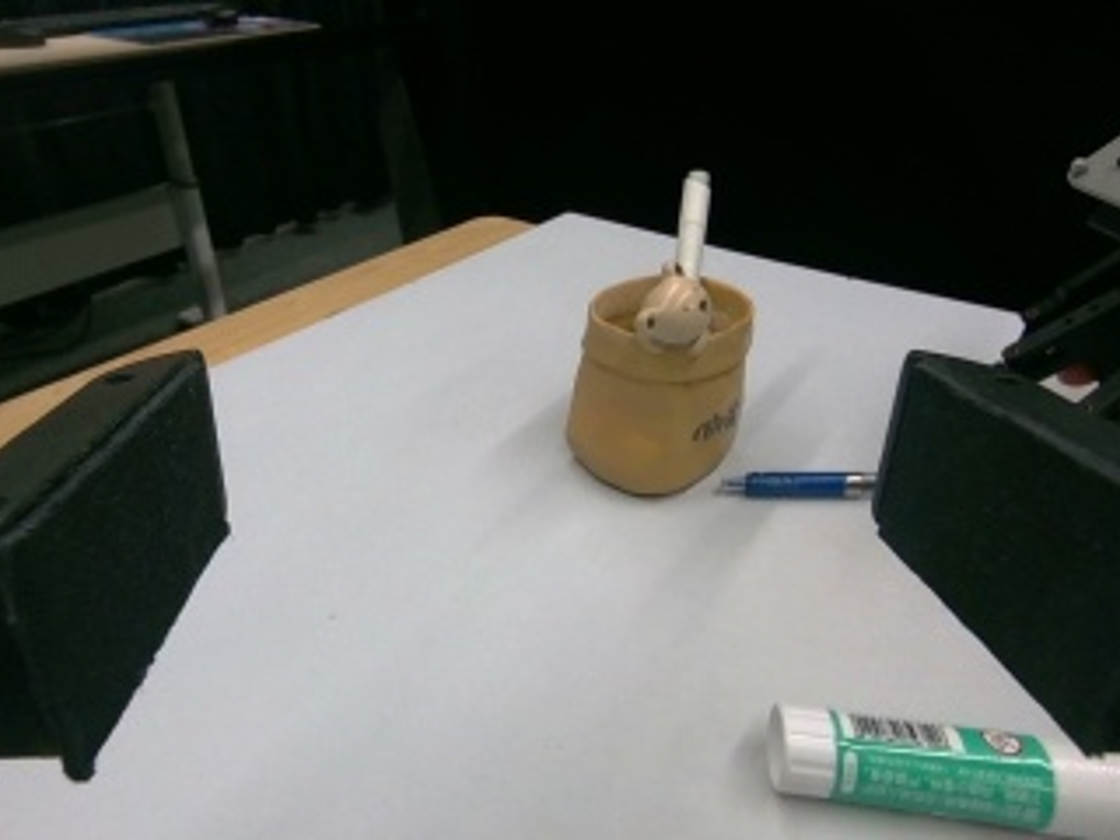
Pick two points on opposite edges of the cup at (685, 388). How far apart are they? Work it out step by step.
Real span ≈ 7.6 cm
Edge pixels: (579, 369), (745, 399)
Span in pixels = √((745 − 579)² + (399 − 369)²) = 169 px
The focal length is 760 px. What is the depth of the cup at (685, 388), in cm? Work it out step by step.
Depth = focal length × real span ÷ span in pixels = 760 × 7.6 ÷ 169 = 34.2 cm
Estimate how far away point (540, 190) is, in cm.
138.3
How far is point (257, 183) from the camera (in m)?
2.46
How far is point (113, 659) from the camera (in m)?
0.07
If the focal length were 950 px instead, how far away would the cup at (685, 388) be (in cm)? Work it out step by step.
Depth = focal length × real span ÷ span in pixels = 950 × 7.6 ÷ 169 = 42.7 cm
